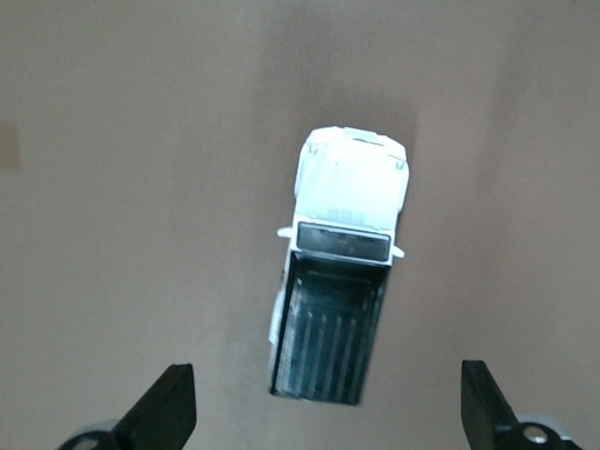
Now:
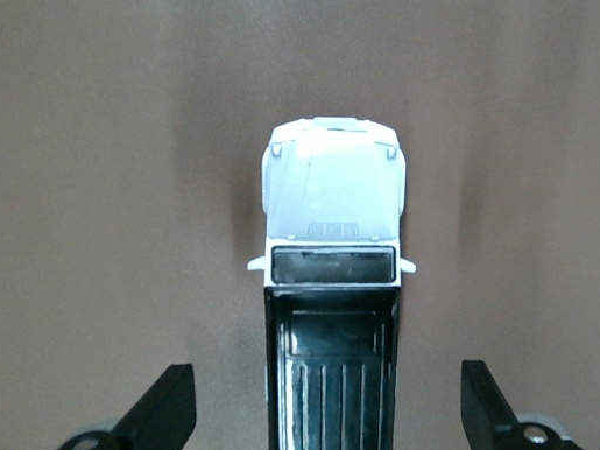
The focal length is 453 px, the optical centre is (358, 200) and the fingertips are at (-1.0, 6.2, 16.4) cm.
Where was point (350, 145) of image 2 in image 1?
[369, 154]
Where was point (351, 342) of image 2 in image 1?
[347, 301]
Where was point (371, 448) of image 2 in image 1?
[349, 383]
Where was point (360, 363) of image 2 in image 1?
[351, 317]
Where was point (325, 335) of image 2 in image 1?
[329, 292]
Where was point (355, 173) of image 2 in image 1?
[370, 175]
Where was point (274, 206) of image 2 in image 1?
[304, 191]
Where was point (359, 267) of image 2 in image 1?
[361, 247]
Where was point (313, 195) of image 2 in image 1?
[335, 187]
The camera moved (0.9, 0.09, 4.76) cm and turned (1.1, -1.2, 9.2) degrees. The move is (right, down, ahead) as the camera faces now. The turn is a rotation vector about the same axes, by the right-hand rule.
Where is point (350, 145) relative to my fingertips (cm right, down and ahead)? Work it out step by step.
Same point in image 1: (369, 154)
Lens distortion: small
Corrected for the turn = (369, 154) rotated by (-1.1, 1.2, -9.2) degrees = (372, 161)
Disparity in x = 372 - 350 = 22 px
Pixels from centre = 372 - 358 = 14 px
Depth = (focal length · move right - pixels from centre · move ahead) / disparity = (453 · 0.9 - 14 · 4.76) / 22 = (407.7 - 66.64) / 22 = 341.06 / 22 = 15.5 cm
Right of the camera = (x - centre x) · depth / focal length = (350 - 358) · 15.5 / 453 = -0.3 cm
Down from the camera = (y - centre y) · depth / focal length = (145 - 200) · 15.5 / 453 = -1.9 cm
From the fingertips = (right, down, depth) - fingertips = (-0.3, -1.9, 15.5) - (-1.0, 6.2, 16.4) = (0.7, -8.1, -0.9) cm
Between the fingers? no
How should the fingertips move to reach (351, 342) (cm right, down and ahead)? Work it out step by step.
Same point in image 1: (347, 301)
Lens distortion: small
Corrected for the turn = (347, 301) rotated by (-1.1, 1.2, -9.2) degrees = (373, 310)
Disparity in y = 310 - 342 = -32 px
Pixels from centre = 310 - 200 = 110 px
Depth = (focal length · move down - pixels from centre · move ahead) / disparity = (453 · 0.09 - 110 · 4.76) / (-32) = (40.77 - 523.6) / (-32) = -482.83 / (-32) = 15.1 cm
Right of the camera = (x - centre x) · depth / focal length = (351 - 358) · 15.1 / 453 = -0.2 cm
Down from the camera = (y - centre y) · depth / focal length = (342 - 200) · 15.1 / 453 = 4.7 cm
From the fingertips = (right, down, depth) - fingertips = (-0.2, 4.7, 15.1) - (-1.0, 6.2, 16.4) = (0.8, -1.5, -1.3) cm
Between the fingers? maybe
